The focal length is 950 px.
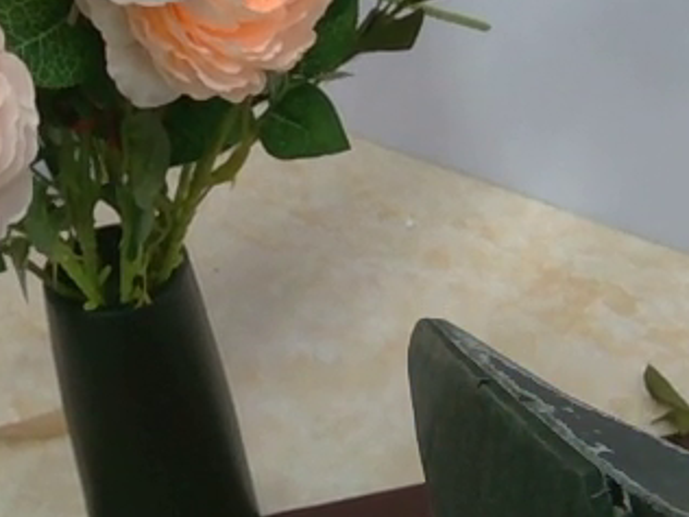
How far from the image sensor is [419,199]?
2.775ft

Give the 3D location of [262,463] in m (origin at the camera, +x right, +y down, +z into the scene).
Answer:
(-0.054, 0.131, 0.613)

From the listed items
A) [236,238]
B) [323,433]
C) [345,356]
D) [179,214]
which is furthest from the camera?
[236,238]

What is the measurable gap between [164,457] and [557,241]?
43.3 cm

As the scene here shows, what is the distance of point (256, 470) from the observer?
61.1 cm

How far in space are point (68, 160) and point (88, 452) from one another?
0.199m

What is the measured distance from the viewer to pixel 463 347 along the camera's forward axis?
131 millimetres

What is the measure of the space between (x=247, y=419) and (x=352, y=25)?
1.197 feet

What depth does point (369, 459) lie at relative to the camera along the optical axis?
2.027 feet

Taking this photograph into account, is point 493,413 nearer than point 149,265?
Yes

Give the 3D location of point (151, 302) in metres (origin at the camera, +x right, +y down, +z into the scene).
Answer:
(-0.087, 0.020, 0.418)

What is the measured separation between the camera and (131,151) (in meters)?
0.323

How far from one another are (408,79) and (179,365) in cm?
48.9

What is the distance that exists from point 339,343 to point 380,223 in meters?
0.154

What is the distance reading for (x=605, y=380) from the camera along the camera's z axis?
2.201 feet

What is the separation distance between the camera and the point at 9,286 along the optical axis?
760 mm

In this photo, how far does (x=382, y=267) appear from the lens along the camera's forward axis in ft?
2.534

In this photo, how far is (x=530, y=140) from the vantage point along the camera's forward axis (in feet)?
2.674

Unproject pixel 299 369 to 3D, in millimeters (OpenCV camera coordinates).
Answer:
(-34, 79, 683)

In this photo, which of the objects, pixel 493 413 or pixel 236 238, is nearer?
pixel 493 413

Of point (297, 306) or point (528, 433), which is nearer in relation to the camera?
point (528, 433)

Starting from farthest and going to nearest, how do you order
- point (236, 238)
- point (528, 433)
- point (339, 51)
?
1. point (236, 238)
2. point (339, 51)
3. point (528, 433)

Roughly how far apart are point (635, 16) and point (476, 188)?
0.211m
